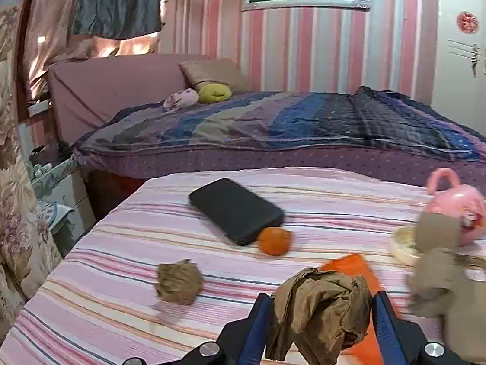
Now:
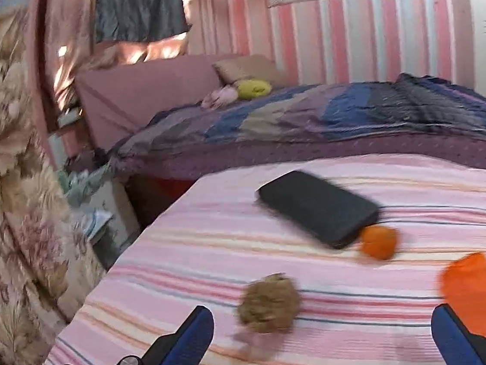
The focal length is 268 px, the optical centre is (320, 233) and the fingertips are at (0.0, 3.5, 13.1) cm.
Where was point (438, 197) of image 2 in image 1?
[343, 206]
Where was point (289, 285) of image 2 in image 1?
[192, 268]
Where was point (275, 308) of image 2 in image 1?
[178, 283]
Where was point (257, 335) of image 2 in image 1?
[168, 305]
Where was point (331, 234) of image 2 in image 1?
[237, 233]
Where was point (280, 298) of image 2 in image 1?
[184, 277]
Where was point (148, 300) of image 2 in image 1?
[95, 278]
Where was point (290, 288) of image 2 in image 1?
[193, 271]
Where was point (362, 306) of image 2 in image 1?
[250, 290]
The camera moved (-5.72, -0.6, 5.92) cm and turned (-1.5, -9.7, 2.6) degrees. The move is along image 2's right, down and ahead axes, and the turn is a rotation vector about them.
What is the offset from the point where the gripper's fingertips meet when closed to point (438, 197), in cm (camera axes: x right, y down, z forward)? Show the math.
Match in image 1: (343, 206)
Lens distortion: too large to triangulate
Depth by eye ≈ 31.2 cm
Right of the camera ≈ 14.8 cm
Down from the camera ≈ -4.6 cm
From the fingertips = (right, down, depth) - fingertips = (14.8, -4.6, 31.2) - (0.0, 3.5, 13.1) = (14.8, -8.1, 18.1) cm
Between the fingers? no
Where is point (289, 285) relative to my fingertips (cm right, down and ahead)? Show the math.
Match in image 1: (192, 268)
Lens distortion: too large to triangulate
Depth by eye ≈ 18.7 cm
Right of the camera = (x - centre x) × depth / focal length = (289 - 320) × 18.7 / 268 = -2.2 cm
Down from the camera = (y - centre y) × depth / focal length = (285 - 233) × 18.7 / 268 = 3.6 cm
From the fingertips = (right, down, depth) - fingertips = (-2.2, 3.6, 18.7) - (0.0, 3.5, 13.1) = (-2.2, 0.1, 5.6) cm
Between the fingers? no
